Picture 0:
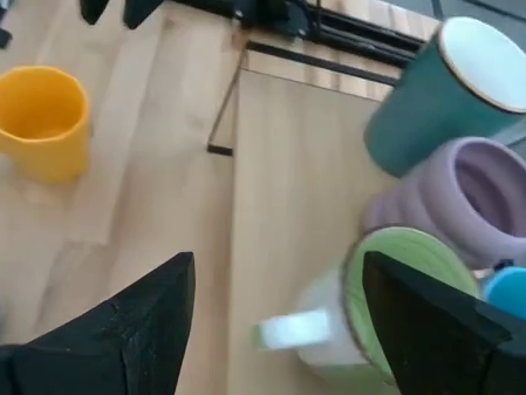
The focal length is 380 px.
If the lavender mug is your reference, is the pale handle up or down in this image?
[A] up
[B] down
B
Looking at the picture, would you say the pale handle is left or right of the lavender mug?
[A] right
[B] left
B
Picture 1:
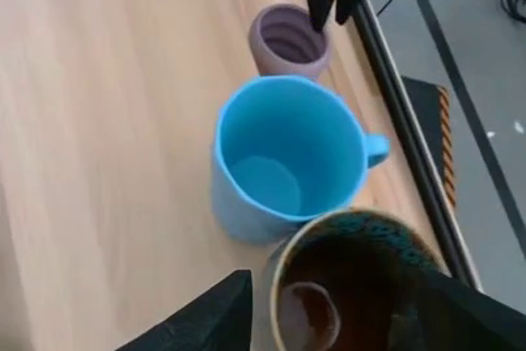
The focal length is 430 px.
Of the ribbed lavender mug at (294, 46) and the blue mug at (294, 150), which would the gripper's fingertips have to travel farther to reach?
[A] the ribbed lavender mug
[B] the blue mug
A
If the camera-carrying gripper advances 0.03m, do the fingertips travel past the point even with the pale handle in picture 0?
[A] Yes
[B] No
B
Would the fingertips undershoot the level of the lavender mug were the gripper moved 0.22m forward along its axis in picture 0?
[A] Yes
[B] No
B
